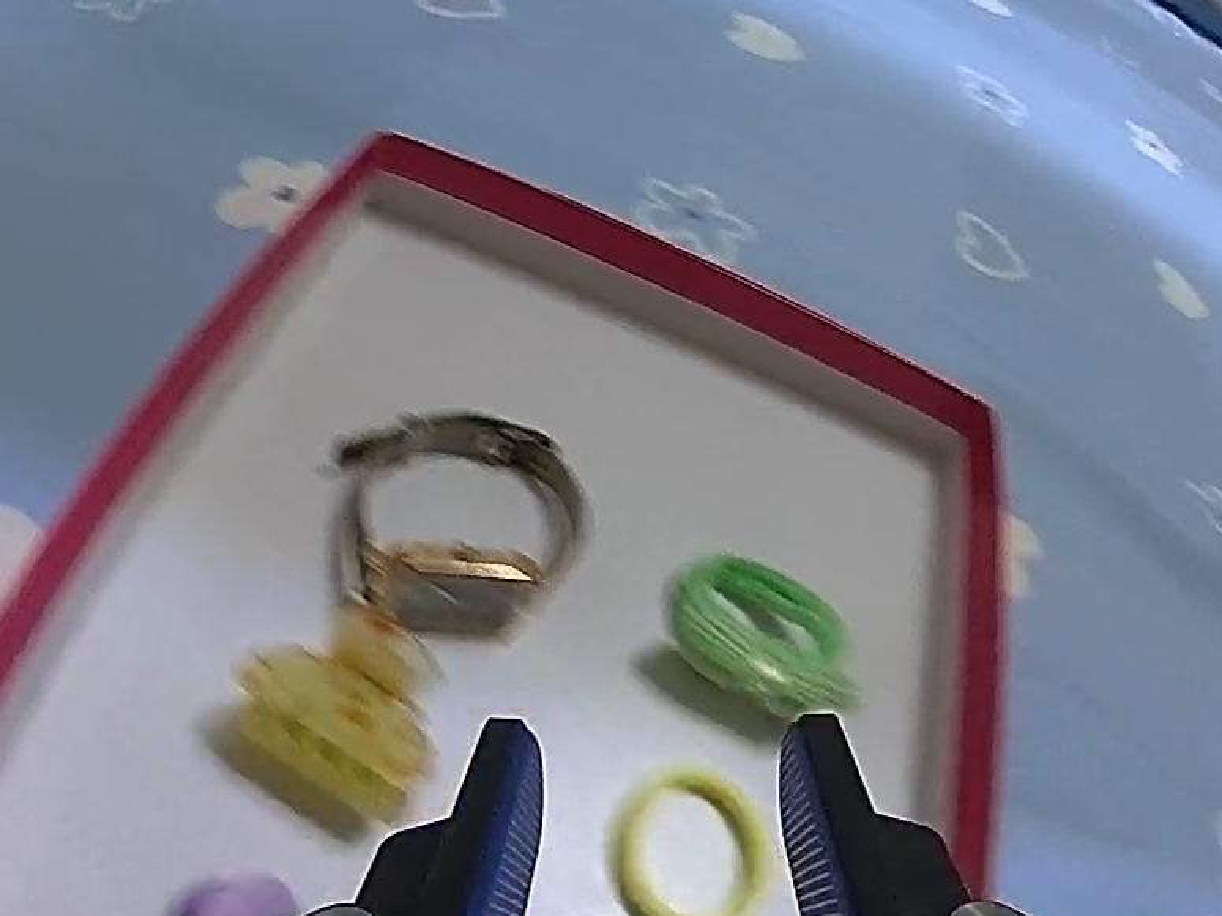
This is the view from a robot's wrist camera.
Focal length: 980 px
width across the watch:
0.062 m
